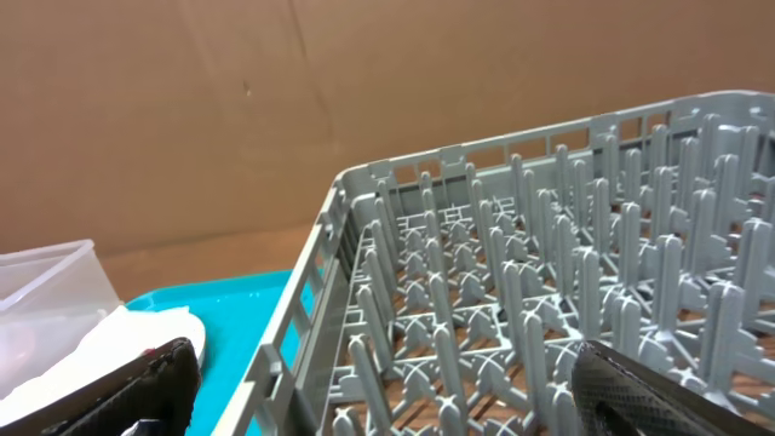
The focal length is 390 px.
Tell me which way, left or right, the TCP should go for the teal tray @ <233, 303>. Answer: Left.
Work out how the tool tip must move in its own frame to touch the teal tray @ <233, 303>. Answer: Left: 18.7 cm, down: 22.4 cm, forward: 31.8 cm.
